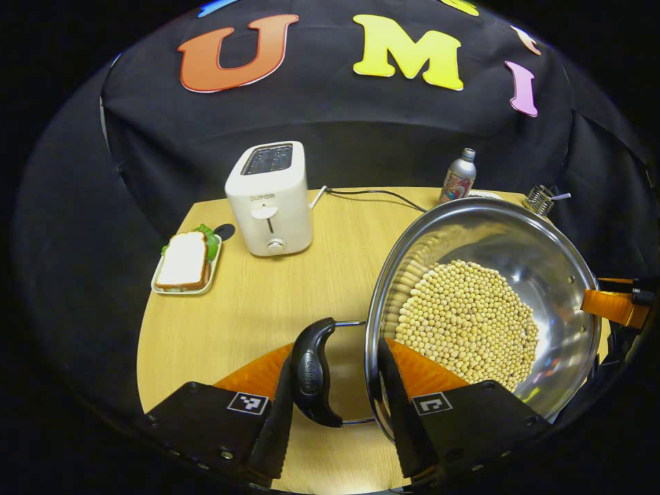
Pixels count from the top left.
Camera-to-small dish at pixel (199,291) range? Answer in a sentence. The camera is 30.0 centimetres from the small dish at pixel (199,291).
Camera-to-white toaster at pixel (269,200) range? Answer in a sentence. The camera is 28.2 centimetres from the white toaster at pixel (269,200).
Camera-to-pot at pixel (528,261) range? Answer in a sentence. The camera is 16.6 centimetres from the pot at pixel (528,261).
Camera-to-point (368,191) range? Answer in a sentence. The camera is 51.4 centimetres from point (368,191).
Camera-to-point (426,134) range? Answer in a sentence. The camera is 52.1 centimetres from point (426,134).
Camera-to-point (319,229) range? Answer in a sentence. The camera is 43.3 centimetres from point (319,229).
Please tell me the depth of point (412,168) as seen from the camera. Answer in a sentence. The camera is 61.1 centimetres from point (412,168).
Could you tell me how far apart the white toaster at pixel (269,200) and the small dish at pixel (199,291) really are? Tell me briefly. Estimated: 19.8 centimetres.
